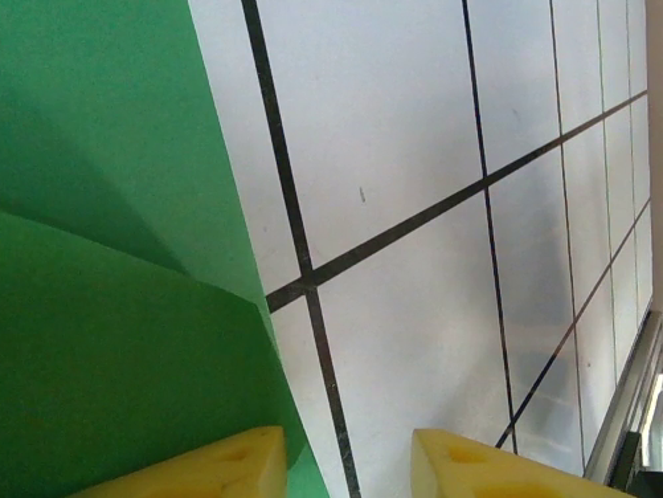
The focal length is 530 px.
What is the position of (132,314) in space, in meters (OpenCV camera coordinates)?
(-0.028, 0.009, 0.073)

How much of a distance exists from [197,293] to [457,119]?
0.118 metres

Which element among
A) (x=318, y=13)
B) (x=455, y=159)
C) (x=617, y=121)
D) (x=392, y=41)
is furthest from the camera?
(x=617, y=121)

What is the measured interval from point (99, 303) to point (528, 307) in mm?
196

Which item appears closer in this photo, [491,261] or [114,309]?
[114,309]

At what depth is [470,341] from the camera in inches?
7.06

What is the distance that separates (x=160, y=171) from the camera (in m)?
0.081

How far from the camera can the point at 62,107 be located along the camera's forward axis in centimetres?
6.9

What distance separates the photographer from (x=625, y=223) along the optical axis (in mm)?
401

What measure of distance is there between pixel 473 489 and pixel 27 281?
62mm

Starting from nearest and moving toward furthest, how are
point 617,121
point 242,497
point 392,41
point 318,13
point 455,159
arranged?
1. point 242,497
2. point 318,13
3. point 392,41
4. point 455,159
5. point 617,121

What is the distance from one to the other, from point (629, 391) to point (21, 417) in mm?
488

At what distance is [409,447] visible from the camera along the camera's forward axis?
14.7 centimetres

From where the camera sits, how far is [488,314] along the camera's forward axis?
0.192 m

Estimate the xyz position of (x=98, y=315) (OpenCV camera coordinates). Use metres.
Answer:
(-0.031, 0.009, 0.069)

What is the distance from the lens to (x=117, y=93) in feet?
0.249

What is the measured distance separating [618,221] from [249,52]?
1.191 feet

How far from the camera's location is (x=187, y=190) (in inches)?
3.35

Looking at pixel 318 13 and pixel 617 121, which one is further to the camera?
pixel 617 121

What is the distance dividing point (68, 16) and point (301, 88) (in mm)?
50

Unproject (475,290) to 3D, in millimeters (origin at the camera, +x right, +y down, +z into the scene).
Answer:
(50, 15, 182)

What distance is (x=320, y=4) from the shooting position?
0.382ft

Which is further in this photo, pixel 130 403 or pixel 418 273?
pixel 418 273
